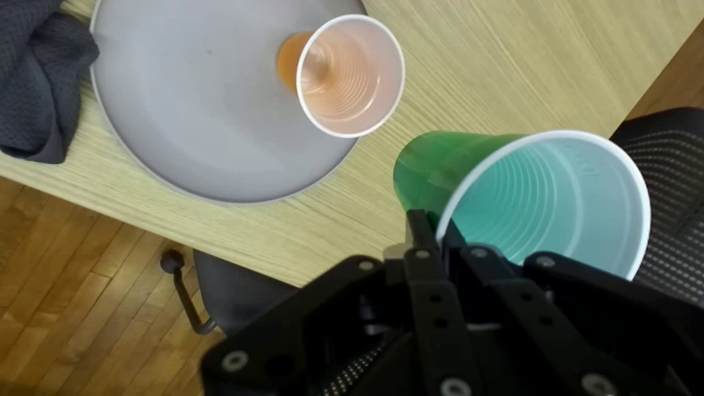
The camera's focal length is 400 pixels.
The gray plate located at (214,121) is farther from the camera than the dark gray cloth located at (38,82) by 0.08 metres.
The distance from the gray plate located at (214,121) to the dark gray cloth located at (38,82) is 0.14 metres.
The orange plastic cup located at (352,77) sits 0.38 metres from the camera.
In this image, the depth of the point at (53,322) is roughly 1.24 metres.
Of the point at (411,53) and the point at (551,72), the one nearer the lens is the point at (411,53).
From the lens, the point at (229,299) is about 0.77 metres away.
